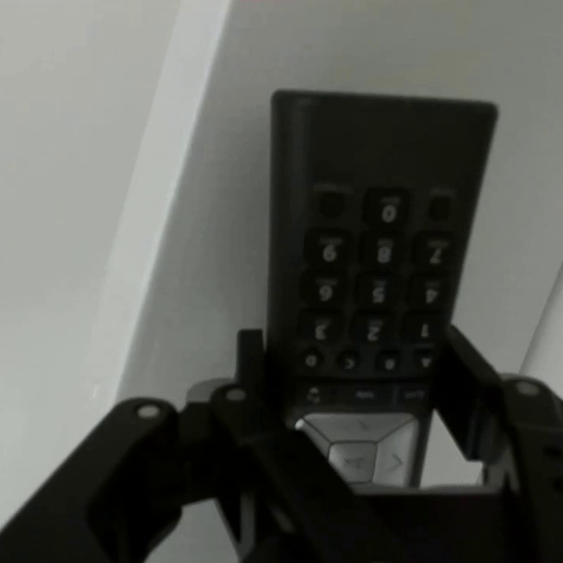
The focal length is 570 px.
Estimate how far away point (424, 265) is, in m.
0.131
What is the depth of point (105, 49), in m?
0.407
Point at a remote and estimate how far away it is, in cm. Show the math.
Pixel: (378, 155)
Edges: (269, 288), (454, 299)
Size in pixels = sqrt((454 - 269)**2 + (299 - 288)**2) = 185 px
Physical size ~ 4.3 cm
Depth = focal length * physical size / size in pixels = 570 * 4.3 / 185 = 13.2 cm
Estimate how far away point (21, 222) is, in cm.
40.5
